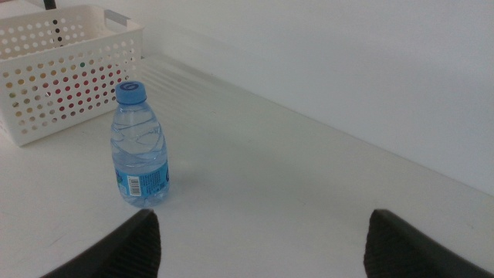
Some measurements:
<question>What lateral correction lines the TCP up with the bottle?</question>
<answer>13.7 cm left</answer>
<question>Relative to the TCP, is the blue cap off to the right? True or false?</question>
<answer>False</answer>
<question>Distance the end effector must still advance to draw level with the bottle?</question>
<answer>28.6 cm</answer>
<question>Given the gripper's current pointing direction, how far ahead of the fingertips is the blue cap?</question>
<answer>28.2 cm</answer>
